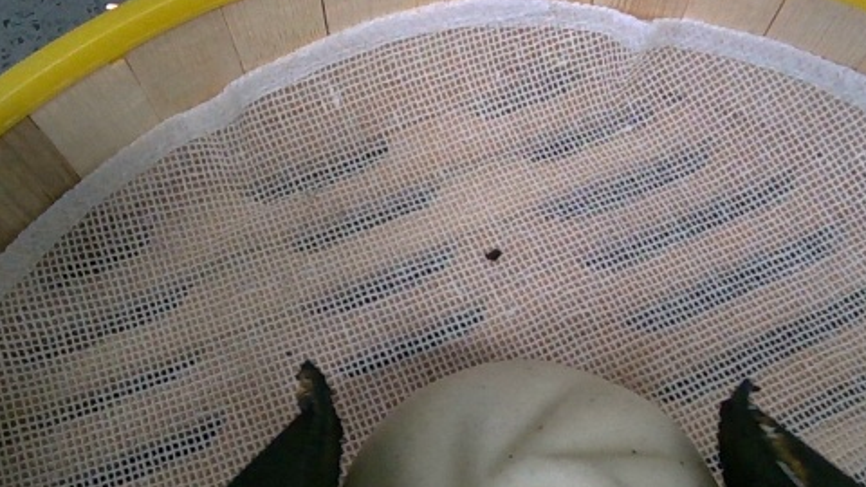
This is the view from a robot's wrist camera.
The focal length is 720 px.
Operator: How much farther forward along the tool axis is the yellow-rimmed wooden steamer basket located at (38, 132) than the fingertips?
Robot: 3.1 cm ahead.
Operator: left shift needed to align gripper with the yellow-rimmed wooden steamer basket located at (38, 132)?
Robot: Yes.
